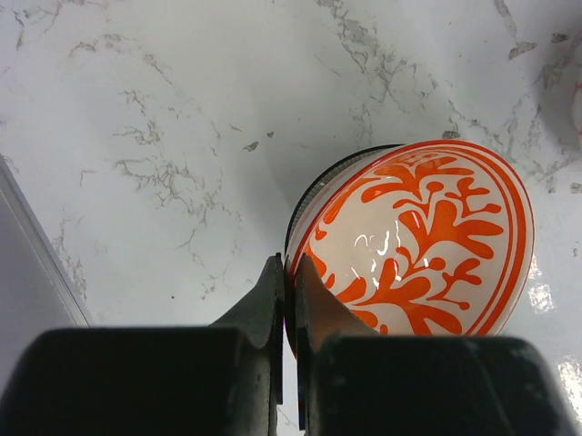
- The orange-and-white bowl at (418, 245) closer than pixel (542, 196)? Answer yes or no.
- yes
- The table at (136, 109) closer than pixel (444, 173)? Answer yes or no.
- no
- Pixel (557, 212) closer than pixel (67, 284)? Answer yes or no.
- yes
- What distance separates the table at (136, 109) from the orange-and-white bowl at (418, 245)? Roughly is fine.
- 8 in
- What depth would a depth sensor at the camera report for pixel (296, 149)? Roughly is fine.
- 9 in
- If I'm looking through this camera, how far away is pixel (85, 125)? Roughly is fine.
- 10 in
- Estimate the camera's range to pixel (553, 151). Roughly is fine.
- 8 in
